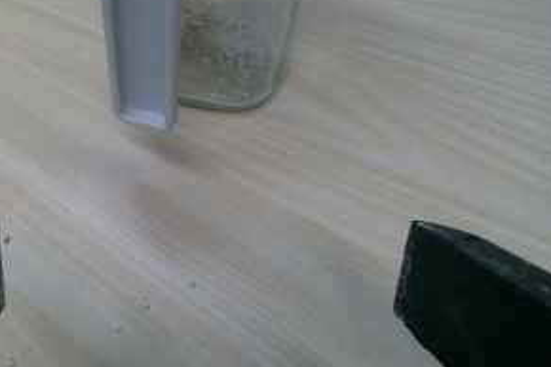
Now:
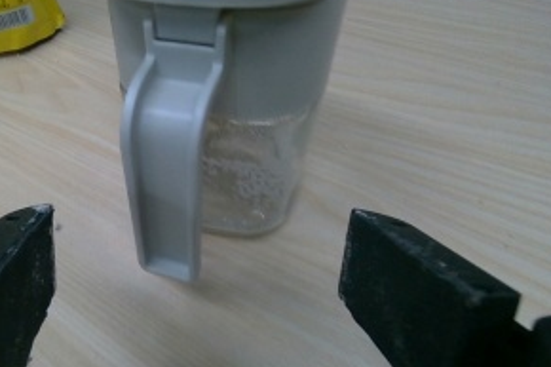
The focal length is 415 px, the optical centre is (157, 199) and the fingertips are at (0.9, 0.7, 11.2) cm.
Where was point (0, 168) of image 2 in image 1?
out of view
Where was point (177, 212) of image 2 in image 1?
[155, 58]
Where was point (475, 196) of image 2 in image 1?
[468, 87]
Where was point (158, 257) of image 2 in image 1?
[133, 107]
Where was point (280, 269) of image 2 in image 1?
[262, 142]
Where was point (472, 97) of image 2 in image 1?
out of view
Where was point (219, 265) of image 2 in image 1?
[197, 135]
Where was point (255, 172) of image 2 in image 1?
[242, 23]
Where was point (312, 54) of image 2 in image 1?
out of view
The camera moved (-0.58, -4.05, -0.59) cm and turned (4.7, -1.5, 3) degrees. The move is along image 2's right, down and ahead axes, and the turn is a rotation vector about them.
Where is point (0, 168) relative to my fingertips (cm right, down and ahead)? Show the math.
In image 1: out of view, so can't triangulate
Depth ≈ 22.5 cm
Right of the camera = (x − centre x) × depth ÷ focal length = (0 − 157) × 22.5 ÷ 415 = -8.5 cm
Down from the camera = (y − centre y) × depth ÷ focal length = (168 − 199) × 22.5 ÷ 415 = -1.7 cm
From the fingertips = (right, down, depth) − fingertips = (-8.5, -1.7, 22.5) − (0.9, 0.7, 11.2) = (-9.4, -2.4, 11.3) cm
Is that point where the fingertips would close? no
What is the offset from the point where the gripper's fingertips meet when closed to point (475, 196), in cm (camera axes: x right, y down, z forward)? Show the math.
In image 1: (468, 87)
Lens distortion: small
Without the rotation = (468, 87) rotated by (-4.7, 1.5, -3) degrees = (473, 105)
Disparity in y = 105 − 196 = -91 px
Pixels from centre = 105 − 199 = -94 px
Depth = (focal length × move down − pixels from centre × move ahead) ÷ disparity = (415 × (-4.05) − (-94) × (-0.59)) ÷ (-91) = (-1680.75 − 55.46) ÷ (-91) = -1736.21 ÷ (-91) = 19.1 cm
Right of the camera ≈ 14.9 cm
Down from the camera ≈ -0.1 cm
From the fingertips = (right, down, depth) − fingertips = (14.9, -0.1, 19.1) − (0.9, 0.7, 11.2) = (14.0, -0.8, 7.9) cm
Is that point where the fingertips would close? no
